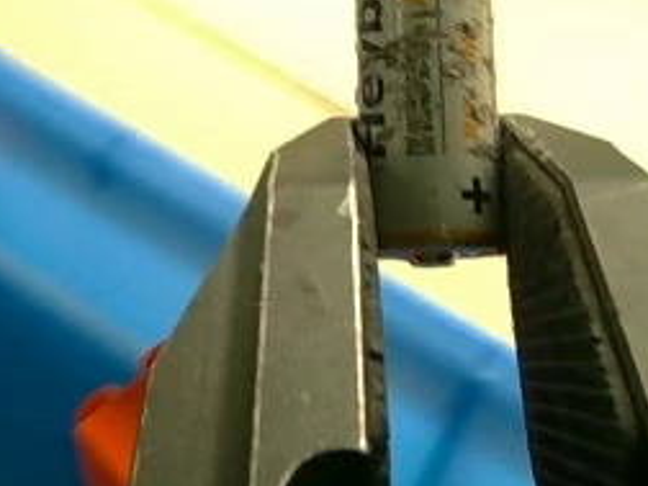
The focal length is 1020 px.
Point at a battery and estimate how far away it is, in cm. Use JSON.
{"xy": [423, 11], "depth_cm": 9.7}
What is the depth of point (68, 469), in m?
0.194
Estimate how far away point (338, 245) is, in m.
0.071
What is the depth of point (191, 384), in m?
0.065
